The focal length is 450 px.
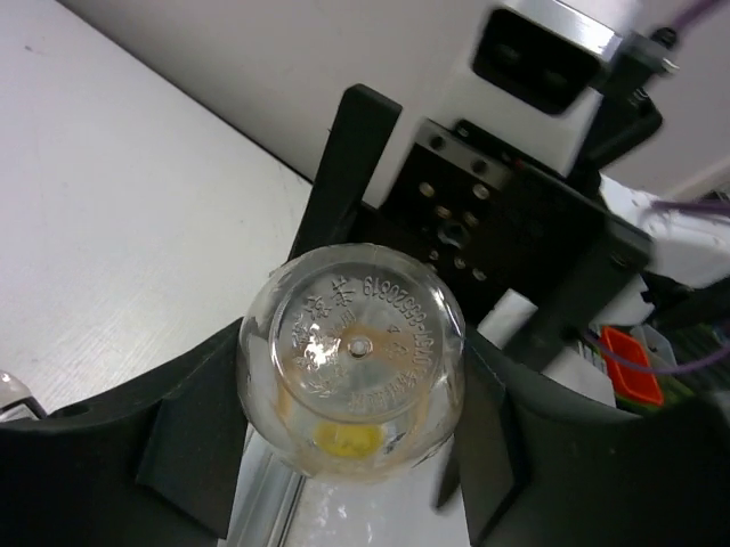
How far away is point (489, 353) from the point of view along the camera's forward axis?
0.11 metres

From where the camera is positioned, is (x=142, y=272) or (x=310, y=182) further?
(x=310, y=182)

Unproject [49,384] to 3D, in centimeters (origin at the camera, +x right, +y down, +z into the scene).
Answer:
(-27.5, 9.1, 38.0)

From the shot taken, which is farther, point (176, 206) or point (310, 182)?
point (310, 182)

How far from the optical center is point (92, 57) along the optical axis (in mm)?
592

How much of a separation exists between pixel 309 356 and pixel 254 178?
22.90 inches

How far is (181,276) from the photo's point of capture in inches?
19.89

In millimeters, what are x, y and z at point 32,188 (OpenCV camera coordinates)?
(-348, -94, 456)

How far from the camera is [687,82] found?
21.32 inches

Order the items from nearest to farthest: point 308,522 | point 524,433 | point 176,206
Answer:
point 524,433 → point 308,522 → point 176,206

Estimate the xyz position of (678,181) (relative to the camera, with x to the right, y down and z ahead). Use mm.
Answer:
(443, -140, 630)

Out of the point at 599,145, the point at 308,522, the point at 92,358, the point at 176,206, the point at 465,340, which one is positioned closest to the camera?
the point at 465,340

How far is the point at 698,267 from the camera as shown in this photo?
39.8cm

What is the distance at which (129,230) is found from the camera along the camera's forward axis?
49.6cm

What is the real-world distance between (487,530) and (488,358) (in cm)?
3.7

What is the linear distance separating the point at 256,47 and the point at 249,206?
24.2 cm

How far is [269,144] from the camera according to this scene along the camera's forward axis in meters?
0.76

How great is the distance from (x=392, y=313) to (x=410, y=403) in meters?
0.03

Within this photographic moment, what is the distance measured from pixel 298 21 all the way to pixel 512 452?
2.200ft

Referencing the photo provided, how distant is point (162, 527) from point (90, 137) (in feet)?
1.89

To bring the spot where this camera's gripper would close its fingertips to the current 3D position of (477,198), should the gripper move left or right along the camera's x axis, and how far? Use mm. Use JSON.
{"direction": "right", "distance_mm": 52}

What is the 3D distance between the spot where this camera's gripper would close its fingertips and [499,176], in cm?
9.0

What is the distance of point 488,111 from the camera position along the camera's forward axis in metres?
0.18

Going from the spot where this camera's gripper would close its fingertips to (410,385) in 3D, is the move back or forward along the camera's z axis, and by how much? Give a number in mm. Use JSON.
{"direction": "back", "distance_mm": 33}

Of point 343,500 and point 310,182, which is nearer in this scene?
point 343,500

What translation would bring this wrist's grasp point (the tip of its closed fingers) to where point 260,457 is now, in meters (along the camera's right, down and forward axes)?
(-0.105, 0.167, 0.306)

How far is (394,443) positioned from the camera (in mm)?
112
